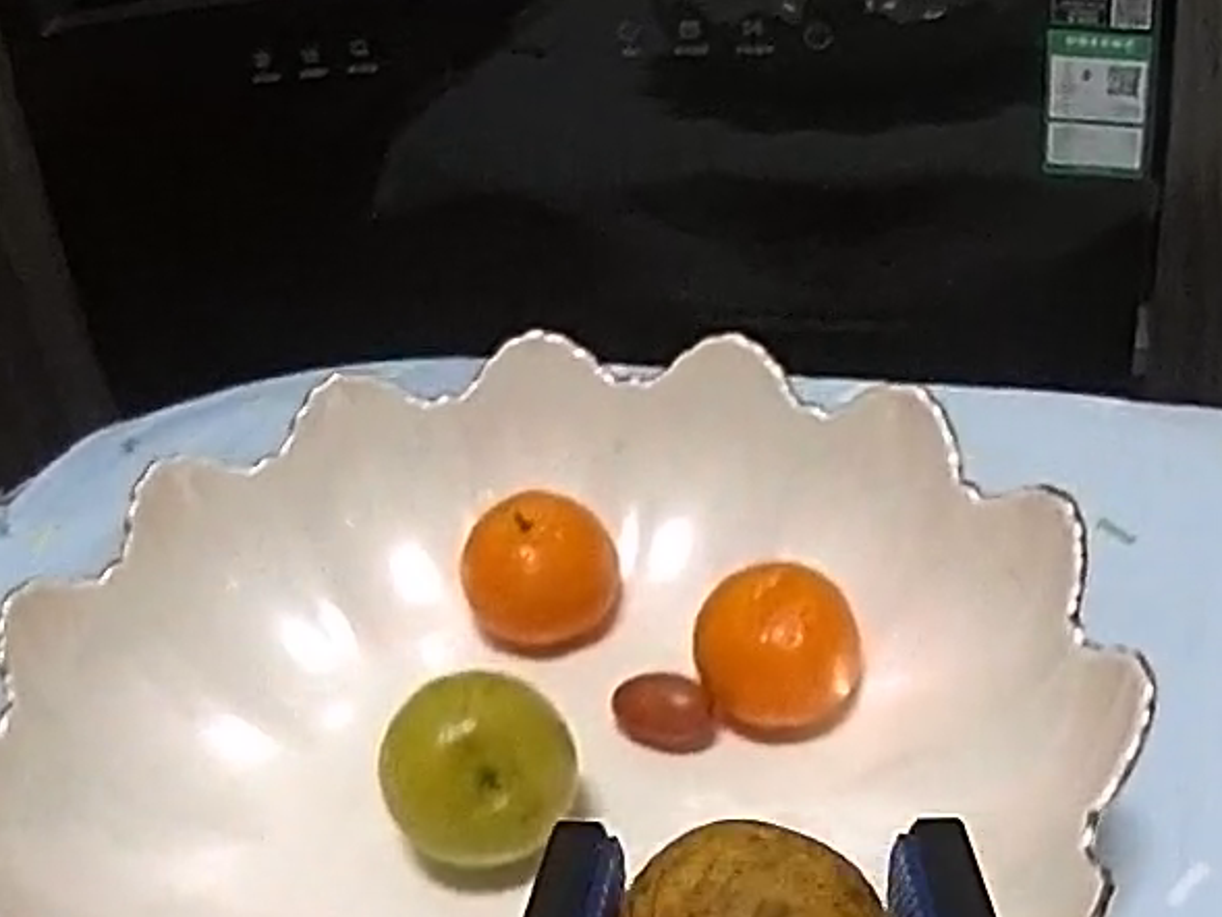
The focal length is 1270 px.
### If you faced the camera, which of your ears, left or right, would be nearer to the white scalloped bowl @ [210, 895]?
right

### To spot the white scalloped bowl @ [210, 895] near the end of an edge-to-edge sweep of the photo, should the sweep begin at the left or right edge?
right

